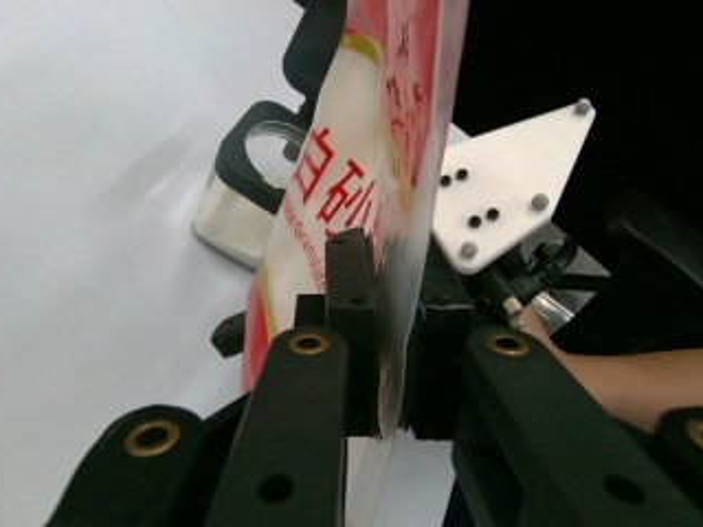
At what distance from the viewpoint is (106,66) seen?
1.183 feet

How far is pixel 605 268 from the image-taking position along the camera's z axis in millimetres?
1570

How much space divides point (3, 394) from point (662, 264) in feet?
1.724

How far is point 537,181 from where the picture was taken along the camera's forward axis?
174 millimetres

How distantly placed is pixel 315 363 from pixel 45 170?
30.7cm

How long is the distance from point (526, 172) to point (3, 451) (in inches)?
10.50

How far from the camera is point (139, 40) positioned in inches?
15.35

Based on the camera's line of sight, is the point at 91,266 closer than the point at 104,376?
No

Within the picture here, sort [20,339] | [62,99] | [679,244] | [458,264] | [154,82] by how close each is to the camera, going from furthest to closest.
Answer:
[679,244], [154,82], [62,99], [20,339], [458,264]

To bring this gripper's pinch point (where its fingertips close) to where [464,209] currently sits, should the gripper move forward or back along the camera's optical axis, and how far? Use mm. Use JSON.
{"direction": "forward", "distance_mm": 60}

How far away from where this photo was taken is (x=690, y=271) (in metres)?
0.460

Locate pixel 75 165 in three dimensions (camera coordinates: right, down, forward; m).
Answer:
(-0.185, -0.066, 0.310)

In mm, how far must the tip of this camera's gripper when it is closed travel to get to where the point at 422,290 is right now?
27

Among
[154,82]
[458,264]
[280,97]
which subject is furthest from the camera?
[280,97]

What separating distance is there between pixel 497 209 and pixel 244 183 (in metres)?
0.152

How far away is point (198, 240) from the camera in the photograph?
328mm

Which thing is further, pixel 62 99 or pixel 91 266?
pixel 62 99

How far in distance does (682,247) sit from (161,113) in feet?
1.621

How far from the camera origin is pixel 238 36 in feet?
1.480

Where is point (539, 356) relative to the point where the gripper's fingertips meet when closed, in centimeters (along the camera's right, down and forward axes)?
(2.4, 1.2, -3.8)

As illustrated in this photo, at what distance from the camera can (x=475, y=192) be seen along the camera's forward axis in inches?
6.88

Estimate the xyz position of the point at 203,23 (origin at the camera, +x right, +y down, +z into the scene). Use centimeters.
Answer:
(-13.8, -22.4, 43.6)

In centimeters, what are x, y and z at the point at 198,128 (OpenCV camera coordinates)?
(-12.3, -10.8, 37.6)

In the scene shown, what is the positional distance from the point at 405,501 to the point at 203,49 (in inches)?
15.79

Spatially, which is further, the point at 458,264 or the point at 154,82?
the point at 154,82

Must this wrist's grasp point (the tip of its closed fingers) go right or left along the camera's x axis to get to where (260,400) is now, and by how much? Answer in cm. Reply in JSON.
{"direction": "left", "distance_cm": 1.7}

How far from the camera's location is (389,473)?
31.6 cm
